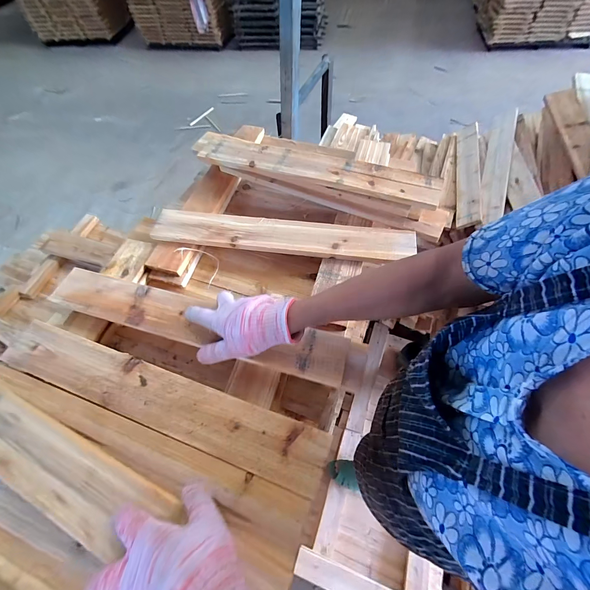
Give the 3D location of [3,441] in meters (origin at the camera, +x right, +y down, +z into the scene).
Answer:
(-0.352, 0.178, 0.356)

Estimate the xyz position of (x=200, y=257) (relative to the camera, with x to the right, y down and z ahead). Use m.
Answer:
(-0.189, -0.076, 0.588)

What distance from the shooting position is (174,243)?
573 millimetres

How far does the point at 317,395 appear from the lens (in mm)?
455

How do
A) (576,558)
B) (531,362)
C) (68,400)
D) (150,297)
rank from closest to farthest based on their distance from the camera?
(576,558)
(531,362)
(68,400)
(150,297)

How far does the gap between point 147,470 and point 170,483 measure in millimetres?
36

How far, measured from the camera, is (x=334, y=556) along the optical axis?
39.68 inches

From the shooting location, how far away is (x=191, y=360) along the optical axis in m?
0.491

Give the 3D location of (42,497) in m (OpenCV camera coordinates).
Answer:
(-0.278, 0.223, 0.324)

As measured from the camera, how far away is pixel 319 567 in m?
0.979

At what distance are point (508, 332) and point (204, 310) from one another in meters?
0.370

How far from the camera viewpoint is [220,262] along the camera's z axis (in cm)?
58.3

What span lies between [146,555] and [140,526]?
25 mm

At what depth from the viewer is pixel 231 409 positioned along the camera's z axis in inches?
15.32

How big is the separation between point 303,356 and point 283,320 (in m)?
0.076

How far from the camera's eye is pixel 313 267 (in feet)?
1.842

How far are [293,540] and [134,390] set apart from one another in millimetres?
273

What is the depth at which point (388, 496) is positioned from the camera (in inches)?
18.17

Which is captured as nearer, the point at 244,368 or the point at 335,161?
the point at 244,368

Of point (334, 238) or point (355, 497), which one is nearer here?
point (334, 238)

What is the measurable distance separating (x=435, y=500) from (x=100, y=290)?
0.546 meters

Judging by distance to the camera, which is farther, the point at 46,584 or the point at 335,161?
the point at 335,161

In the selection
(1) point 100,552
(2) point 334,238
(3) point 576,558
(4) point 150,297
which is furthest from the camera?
(2) point 334,238
